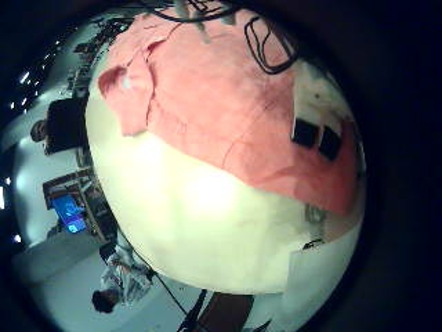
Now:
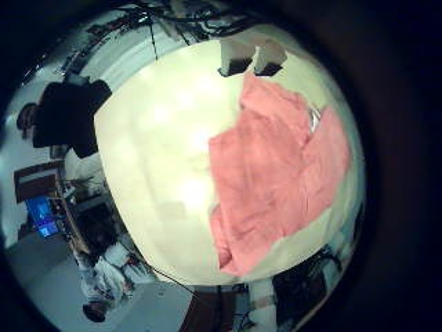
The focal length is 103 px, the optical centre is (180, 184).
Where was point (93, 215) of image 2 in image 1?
hidden
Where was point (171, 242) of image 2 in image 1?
[127, 210]
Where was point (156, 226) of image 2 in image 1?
[114, 190]
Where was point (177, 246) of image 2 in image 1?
[132, 215]
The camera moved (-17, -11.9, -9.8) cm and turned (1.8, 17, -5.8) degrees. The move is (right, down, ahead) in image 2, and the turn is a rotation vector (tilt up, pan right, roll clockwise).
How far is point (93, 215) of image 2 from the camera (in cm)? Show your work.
Same point in image 1: hidden, so can't triangulate
Depth by eye ≈ 148.9 cm
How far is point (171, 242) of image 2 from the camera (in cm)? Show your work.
Same point in image 1: (127, 210)
Lens distortion: too large to triangulate
Depth by eye ≈ 27.8 cm
